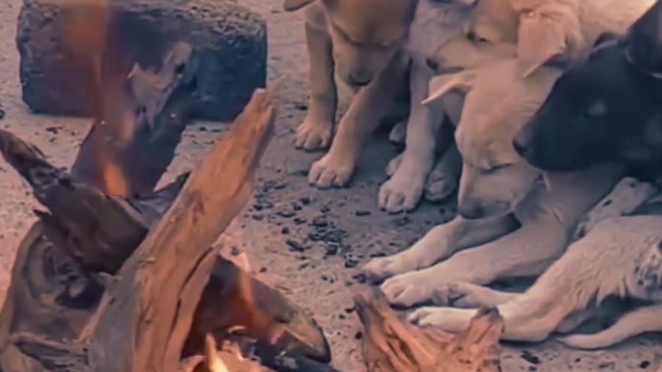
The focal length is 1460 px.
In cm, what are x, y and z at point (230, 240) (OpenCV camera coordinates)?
(-30, 17, 442)

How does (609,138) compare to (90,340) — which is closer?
(90,340)

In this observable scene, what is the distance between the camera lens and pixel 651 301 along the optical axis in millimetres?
3986

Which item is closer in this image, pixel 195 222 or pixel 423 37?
pixel 195 222

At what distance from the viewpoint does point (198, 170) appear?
304 centimetres

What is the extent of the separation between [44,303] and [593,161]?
164cm

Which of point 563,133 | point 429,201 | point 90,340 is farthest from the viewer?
point 429,201

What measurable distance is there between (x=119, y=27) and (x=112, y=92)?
116 cm

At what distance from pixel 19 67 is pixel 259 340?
7.31 ft

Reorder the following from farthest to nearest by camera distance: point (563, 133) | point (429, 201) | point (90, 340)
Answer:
1. point (429, 201)
2. point (563, 133)
3. point (90, 340)

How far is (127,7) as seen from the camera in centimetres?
502

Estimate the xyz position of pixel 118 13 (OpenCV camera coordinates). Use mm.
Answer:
(-734, -598, 5026)

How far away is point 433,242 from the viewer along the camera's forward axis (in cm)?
431

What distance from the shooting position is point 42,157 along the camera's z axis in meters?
3.04

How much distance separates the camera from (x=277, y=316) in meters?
3.40

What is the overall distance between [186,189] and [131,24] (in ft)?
6.84

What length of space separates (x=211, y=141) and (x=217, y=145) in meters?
2.01

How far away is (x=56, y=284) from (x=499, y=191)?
1.40 m

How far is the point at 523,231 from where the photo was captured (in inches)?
166

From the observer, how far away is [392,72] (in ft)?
15.5

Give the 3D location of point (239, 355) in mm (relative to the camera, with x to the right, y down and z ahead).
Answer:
(-220, 407, 3505)

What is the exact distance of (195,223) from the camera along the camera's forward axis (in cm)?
299

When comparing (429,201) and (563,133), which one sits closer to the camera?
(563,133)
